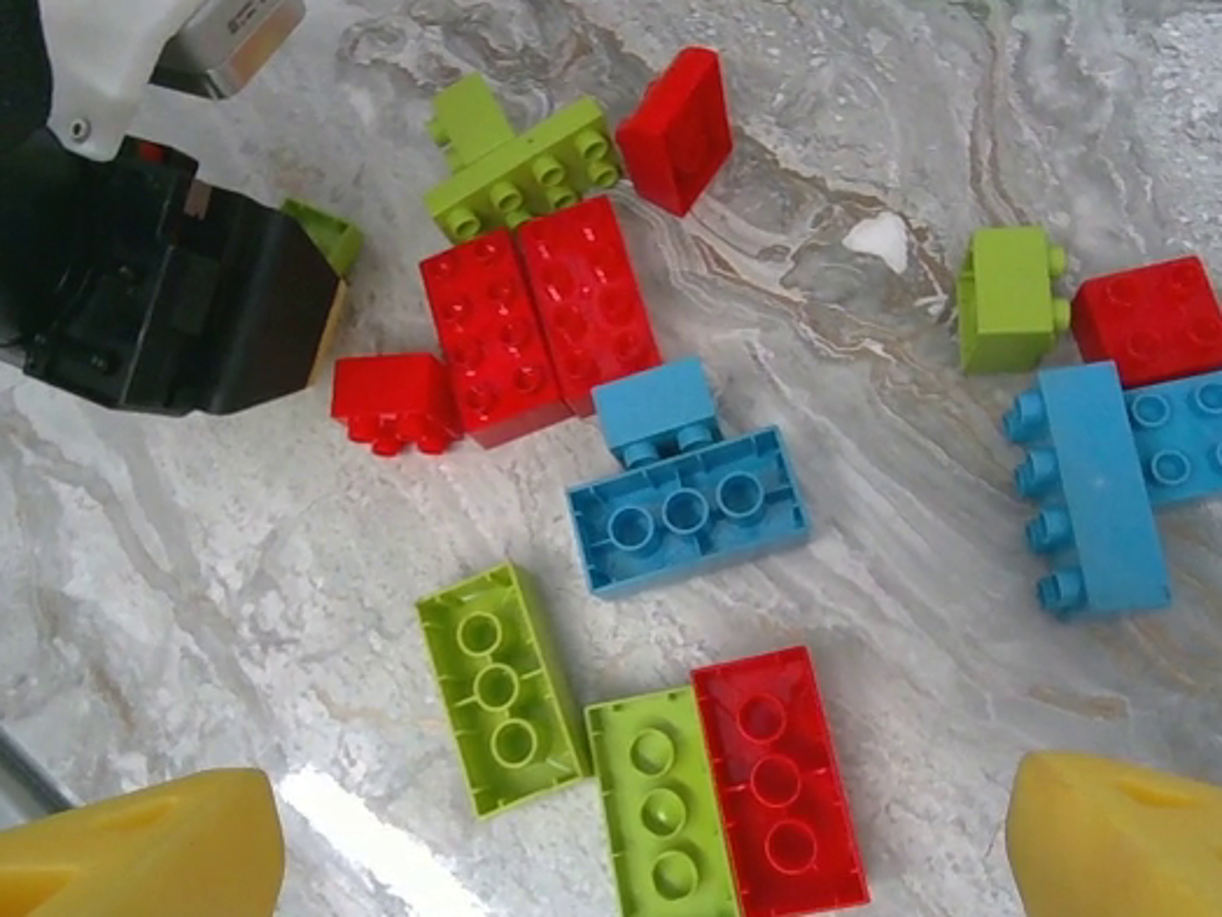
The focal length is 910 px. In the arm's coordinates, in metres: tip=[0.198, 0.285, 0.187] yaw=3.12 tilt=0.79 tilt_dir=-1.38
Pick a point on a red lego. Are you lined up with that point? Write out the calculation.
Red lego: at (782, 782)
Spot straight below the gripper: (764, 780)
Error right in the picture: about 0.004 m
Error up in the picture: about -0.001 m
Picture right, in the arm's axes = (cos(yaw), sin(yaw)) = (cos(3.12), sin(3.12)) = (-1.000, 0.022)
Picture up, in the arm's axes = (-sin(yaw), cos(yaw)) = (-0.022, -1.000)
Move = error right * picture right + error up * picture up = 0.004 * (-1.000, 0.022) + (-0.001) * (-0.022, -1.000) = (-0.004, 0.001) m
New position = tip + move = (0.198, 0.285) + (-0.004, 0.001) = (0.194, 0.286) m
Length of the move = sqrt((-0.004)^2 + 0.001^2) = 0.004 m
Lined up (within 0.02 m)? 0.004 < 0.02, so yes
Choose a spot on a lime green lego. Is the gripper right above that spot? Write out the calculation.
Lime green lego: at (661, 815)
Spot straight below the gripper: (764, 780)
Error right in the picture: about -0.030 m
Error up in the picture: about -0.010 m
Picture right, in the arm's axes = (cos(yaw), sin(yaw)) = (cos(3.12), sin(3.12)) = (-1.000, 0.022)
Picture up, in the arm's axes = (-sin(yaw), cos(yaw)) = (-0.022, -1.000)
Move = error right * picture right + error up * picture up = -0.030 * (-1.000, 0.022) + (-0.010) * (-0.022, -1.000) = (0.030, 0.009) m
New position = tip + move = (0.198, 0.285) + (0.030, 0.009) = (0.228, 0.294) m
Length of the move = sqrt(0.030^2 + 0.009^2) = 0.031 m
Lined up (within 0.02 m)? 0.031 >= 0.02, so no
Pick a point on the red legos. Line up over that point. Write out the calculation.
Red legos: at (537, 320)
Spot straight below the gripper: (764, 780)
Error right in the picture: about -0.062 m
Error up in the picture: about 0.137 m
Picture right, in the arm's axes = (cos(yaw), sin(yaw)) = (cos(3.12), sin(3.12)) = (-1.000, 0.022)
Picture up, in the arm's axes = (-sin(yaw), cos(yaw)) = (-0.022, -1.000)
Move = error right * picture right + error up * picture up = -0.062 * (-1.000, 0.022) + 0.137 * (-0.022, -1.000) = (0.059, -0.138) m
New position = tip + move = (0.198, 0.285) + (0.059, -0.138) = (0.257, 0.147) m
Length of the move = sqrt(0.059^2 + (-0.138)^2) = 0.150 m
Already lined up (within 0.02 m)? 0.150 >= 0.02, so no
